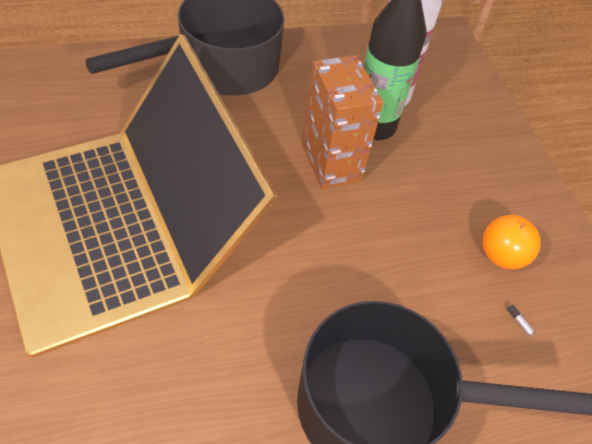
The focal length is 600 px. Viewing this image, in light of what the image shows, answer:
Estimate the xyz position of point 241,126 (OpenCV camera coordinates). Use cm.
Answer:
(-8.7, -15.2, 95.2)

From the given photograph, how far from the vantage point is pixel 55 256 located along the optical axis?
77.2cm

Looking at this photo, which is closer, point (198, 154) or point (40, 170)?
point (198, 154)

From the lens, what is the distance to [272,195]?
670 millimetres

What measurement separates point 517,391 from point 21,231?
2.080 ft

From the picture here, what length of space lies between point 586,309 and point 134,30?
5.631 ft

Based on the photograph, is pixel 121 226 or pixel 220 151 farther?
pixel 121 226

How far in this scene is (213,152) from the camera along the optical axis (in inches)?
29.43

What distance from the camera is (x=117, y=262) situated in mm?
774

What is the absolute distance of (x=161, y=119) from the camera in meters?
0.831

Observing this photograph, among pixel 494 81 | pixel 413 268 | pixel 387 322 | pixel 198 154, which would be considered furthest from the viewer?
pixel 494 81

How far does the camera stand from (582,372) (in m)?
0.756

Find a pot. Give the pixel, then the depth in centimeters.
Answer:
(401, 390), 71.8 centimeters

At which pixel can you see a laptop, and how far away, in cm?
[127, 212], 82.1 cm

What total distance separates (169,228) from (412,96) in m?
0.489

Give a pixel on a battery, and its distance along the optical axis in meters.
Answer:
[520,320], 0.781 meters

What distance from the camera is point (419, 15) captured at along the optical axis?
0.796 m

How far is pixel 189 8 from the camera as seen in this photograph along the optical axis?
3.258ft

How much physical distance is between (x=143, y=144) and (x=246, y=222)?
0.835 ft

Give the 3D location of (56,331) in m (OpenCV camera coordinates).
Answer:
(-0.284, 0.129, 0.714)
